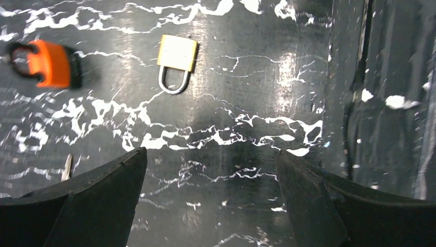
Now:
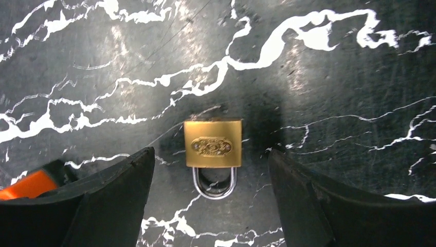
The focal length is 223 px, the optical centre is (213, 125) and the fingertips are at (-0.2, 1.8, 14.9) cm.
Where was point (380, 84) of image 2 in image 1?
[284, 41]
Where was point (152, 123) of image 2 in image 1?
[142, 36]
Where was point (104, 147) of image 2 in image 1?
[106, 45]
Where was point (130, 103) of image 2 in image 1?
[132, 19]
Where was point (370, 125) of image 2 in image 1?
[275, 65]
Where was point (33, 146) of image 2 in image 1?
[57, 35]
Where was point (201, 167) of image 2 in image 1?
[166, 66]
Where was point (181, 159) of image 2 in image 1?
[154, 63]
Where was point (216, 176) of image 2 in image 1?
[175, 78]
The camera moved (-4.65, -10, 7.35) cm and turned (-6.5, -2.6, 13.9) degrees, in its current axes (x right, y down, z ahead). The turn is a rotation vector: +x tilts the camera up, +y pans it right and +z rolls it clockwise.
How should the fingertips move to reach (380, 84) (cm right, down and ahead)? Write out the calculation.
Match in image 1: (284, 41)
Lens distortion: small
With the camera's turn undone = (284, 41) rotated by (6.5, 2.6, -13.9) degrees = (272, -8)
Disparity in x = 272 - 380 = -108 px
Pixels from centre = 272 - 213 = 59 px
Depth = (focal length × move right - pixels from centre × move ahead) / disparity = (223 × (-4.65) - 59 × 7.35) / (-108) = (-1036.95 - 433.65) / (-108) = -1470.6 / (-108) = 13.6 cm
Right of the camera = (x - centre x) × depth / focal length = (380 - 213) × 13.6 / 223 = 10.2 cm
Down from the camera = (y - centre y) × depth / focal length = (84 - 125) × 13.6 / 223 = -2.5 cm
Offset = (right, down, depth) - fingertips = (10.2, -2.5, 13.6) - (-0.2, 1.8, 14.9) = (10.4, -4.3, -1.3) cm
Between the fingers? no
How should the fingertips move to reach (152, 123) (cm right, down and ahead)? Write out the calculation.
Match in image 1: (142, 36)
Lens distortion: small
With the camera's turn undone = (142, 36) rotated by (6.5, 2.6, -13.9) degrees = (127, 27)
Disparity in y = 27 - 123 = -96 px
Pixels from centre = 27 - 125 = -98 px
Depth = (focal length × move down - pixels from centre × move ahead) / disparity = (223 × (-10) - (-98) × 7.35) / (-96) = (-2230 - (-720.3)) / (-96) = -1509.7 / (-96) = 15.7 cm
Right of the camera = (x - centre x) × depth / focal length = (152 - 213) × 15.7 / 223 = -4.3 cm
Down from the camera = (y - centre y) × depth / focal length = (123 - 125) × 15.7 / 223 = -0.1 cm
Offset = (right, down, depth) - fingertips = (-4.3, -0.1, 15.7) - (-0.2, 1.8, 14.9) = (-4.1, -1.9, 0.8) cm
Between the fingers? no
